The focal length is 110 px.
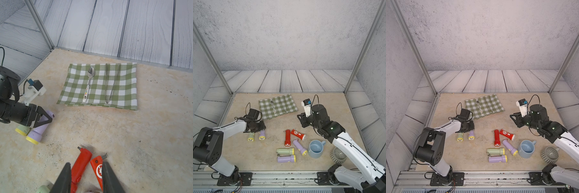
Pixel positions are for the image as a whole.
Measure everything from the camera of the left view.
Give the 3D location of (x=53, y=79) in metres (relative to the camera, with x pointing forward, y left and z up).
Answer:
(0.553, 0.228, 0.082)

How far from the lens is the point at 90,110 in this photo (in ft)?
1.379

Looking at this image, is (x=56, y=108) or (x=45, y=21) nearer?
(x=56, y=108)

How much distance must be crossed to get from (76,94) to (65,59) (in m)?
0.276

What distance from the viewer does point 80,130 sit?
0.382 meters

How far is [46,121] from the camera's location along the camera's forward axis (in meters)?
0.361

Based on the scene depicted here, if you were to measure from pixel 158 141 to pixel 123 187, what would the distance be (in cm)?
15.5

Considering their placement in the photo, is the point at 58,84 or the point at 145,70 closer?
the point at 145,70

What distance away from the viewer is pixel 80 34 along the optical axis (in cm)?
59.8

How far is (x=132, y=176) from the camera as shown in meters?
0.291

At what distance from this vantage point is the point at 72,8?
20.73 inches

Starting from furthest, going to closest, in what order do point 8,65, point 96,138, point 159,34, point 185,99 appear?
point 8,65, point 159,34, point 185,99, point 96,138

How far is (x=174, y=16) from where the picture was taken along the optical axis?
0.383 metres

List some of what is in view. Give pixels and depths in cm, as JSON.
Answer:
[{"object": "red flashlight", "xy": [82, 160], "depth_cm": 30.3}]

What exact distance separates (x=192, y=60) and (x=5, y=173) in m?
0.768

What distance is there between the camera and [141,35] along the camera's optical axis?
0.464 m

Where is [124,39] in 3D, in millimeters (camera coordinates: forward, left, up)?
(507, -121, 233)

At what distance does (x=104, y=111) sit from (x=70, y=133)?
14.5cm
